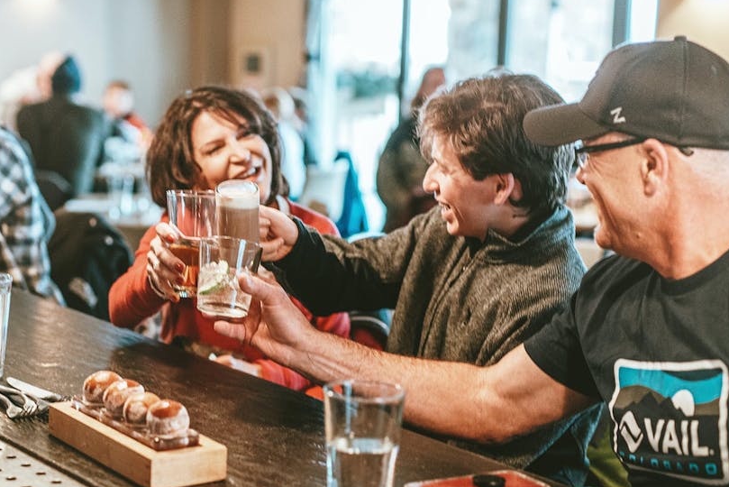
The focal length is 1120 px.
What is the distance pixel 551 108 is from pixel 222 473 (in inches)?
29.4

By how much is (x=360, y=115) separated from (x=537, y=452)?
874 centimetres

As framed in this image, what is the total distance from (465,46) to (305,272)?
7801mm

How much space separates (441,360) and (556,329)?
1.03 ft

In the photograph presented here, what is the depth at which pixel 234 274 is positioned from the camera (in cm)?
168

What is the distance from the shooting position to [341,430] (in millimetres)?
1215

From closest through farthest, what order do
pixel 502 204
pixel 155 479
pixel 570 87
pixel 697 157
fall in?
1. pixel 155 479
2. pixel 697 157
3. pixel 502 204
4. pixel 570 87

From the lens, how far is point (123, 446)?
4.50 feet

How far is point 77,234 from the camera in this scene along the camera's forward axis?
3371 mm

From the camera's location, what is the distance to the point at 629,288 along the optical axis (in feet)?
5.59

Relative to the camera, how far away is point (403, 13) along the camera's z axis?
1011cm

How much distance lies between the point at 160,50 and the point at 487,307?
903 centimetres

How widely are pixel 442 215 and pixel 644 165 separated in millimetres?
557

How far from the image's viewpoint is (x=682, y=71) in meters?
1.60

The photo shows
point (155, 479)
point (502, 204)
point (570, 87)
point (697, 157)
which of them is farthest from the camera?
point (570, 87)

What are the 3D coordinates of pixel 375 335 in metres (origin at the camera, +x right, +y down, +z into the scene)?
(0.02, 0.21, 2.58)

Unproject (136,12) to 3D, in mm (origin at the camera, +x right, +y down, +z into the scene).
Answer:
(-2123, -2154, 10414)

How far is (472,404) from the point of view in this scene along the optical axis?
1800mm

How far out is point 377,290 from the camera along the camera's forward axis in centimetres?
232

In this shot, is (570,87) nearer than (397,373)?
No

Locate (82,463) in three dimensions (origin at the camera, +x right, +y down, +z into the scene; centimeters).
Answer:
(-36, 28, 143)

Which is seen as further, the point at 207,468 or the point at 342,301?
the point at 342,301

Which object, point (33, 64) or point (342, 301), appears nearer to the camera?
point (342, 301)
